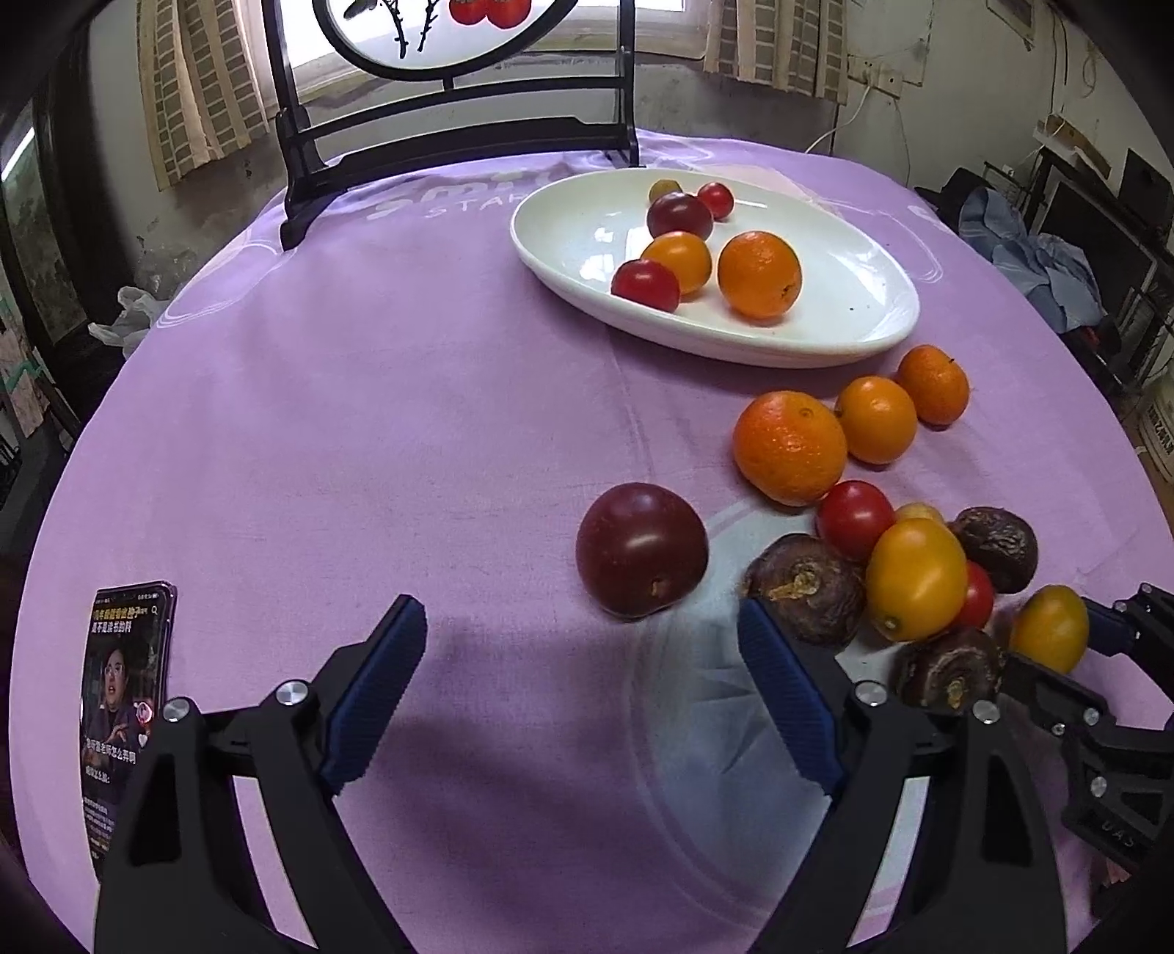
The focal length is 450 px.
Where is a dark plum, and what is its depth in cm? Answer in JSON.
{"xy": [640, 549], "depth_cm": 11.8}
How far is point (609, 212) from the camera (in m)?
0.288
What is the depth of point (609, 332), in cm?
21.3
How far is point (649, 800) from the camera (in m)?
0.104
